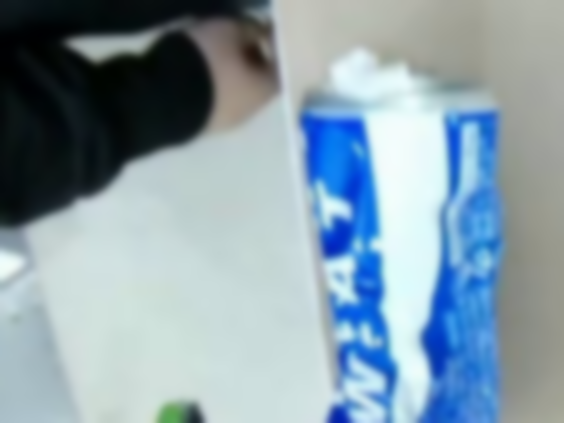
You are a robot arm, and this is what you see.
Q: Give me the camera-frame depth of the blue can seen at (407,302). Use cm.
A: Roughly 16.7 centimeters.
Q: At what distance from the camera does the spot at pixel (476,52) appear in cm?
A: It's about 18.9 centimeters away.
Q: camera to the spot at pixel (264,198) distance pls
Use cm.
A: About 122.5 centimeters.
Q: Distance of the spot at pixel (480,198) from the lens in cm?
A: Estimated at 16.2 centimeters.
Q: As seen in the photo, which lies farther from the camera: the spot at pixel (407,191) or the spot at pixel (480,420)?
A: That's the spot at pixel (480,420).
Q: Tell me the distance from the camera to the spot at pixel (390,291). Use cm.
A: Maybe 16.6 centimeters.
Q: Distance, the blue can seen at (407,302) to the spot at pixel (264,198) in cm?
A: It's about 106.1 centimeters.
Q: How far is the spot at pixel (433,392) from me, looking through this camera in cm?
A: I'd estimate 17.4 centimeters.
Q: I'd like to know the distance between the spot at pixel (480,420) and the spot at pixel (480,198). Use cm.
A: Around 6.7 centimeters.
